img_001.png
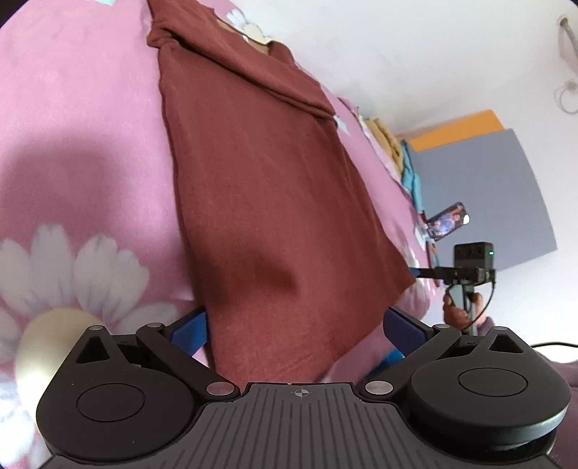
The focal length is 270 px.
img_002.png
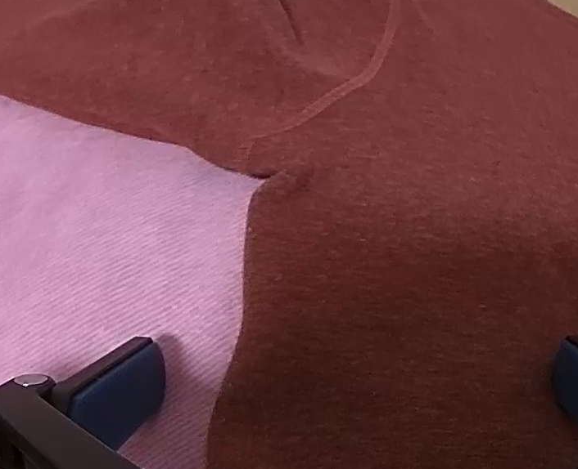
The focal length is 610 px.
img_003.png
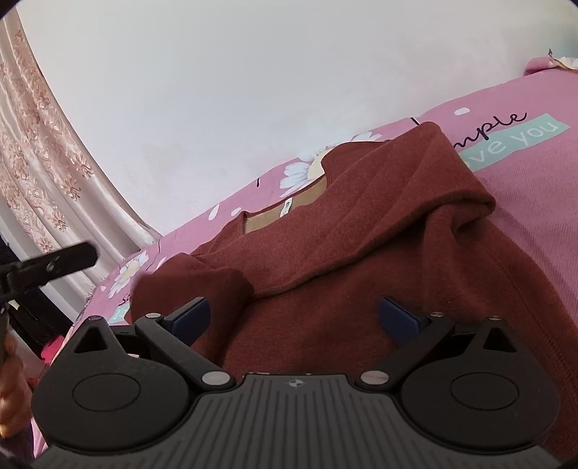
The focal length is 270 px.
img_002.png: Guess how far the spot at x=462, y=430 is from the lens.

13.1 centimeters.

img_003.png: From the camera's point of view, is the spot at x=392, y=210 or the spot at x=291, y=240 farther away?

The spot at x=291, y=240.

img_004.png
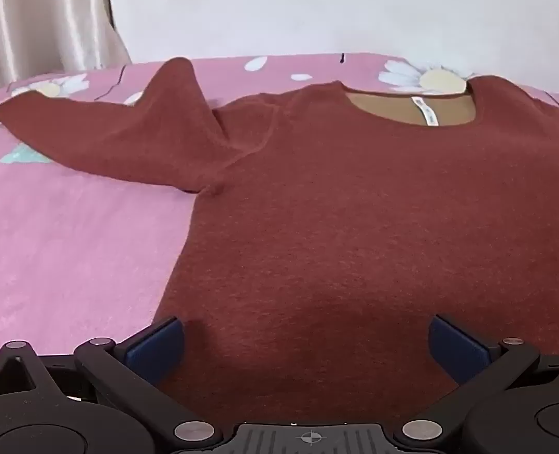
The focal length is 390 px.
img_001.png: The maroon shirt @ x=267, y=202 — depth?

24.1 centimeters.

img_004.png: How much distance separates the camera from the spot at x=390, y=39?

47.1 centimeters.

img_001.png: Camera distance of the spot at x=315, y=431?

4.7 centimeters.

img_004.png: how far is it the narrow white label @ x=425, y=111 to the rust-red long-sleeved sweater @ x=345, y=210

18.5 centimeters.

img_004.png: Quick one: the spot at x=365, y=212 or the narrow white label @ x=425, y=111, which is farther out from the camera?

The narrow white label @ x=425, y=111.

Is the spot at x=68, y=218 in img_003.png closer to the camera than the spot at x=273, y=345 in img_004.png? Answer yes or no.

No.

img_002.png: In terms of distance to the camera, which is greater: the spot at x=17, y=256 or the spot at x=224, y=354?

The spot at x=17, y=256.

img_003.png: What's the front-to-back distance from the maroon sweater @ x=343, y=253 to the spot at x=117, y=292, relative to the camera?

37.7 centimeters.

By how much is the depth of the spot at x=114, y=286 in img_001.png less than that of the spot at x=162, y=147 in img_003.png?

37.1 centimeters.

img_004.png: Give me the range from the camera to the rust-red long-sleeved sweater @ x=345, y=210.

23.7 centimeters.

